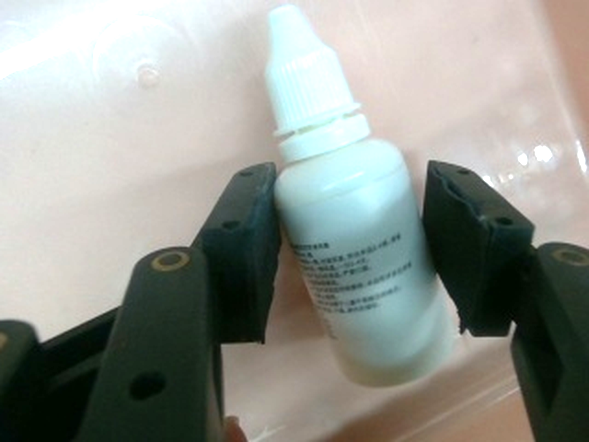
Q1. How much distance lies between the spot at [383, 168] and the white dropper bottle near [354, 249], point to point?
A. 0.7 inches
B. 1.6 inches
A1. A

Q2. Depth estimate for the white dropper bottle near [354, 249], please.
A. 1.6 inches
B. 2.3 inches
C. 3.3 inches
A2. C

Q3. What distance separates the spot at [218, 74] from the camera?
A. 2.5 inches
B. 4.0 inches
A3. B

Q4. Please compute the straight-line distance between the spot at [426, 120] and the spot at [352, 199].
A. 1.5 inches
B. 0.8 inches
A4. A

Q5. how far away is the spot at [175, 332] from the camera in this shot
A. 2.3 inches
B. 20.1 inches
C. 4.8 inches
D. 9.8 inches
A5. A

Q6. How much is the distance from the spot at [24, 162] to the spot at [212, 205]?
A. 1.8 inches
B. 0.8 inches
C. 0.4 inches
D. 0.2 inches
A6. A

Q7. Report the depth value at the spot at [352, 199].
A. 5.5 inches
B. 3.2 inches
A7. B

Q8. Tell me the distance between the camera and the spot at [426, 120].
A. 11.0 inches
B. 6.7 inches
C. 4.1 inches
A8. C

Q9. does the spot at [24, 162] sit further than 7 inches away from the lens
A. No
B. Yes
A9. A

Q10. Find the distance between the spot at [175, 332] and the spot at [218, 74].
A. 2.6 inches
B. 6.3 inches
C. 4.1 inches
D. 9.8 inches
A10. A

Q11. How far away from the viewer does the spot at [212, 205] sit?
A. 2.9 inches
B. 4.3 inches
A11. B

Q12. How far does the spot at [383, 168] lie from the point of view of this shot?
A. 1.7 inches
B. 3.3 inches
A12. B

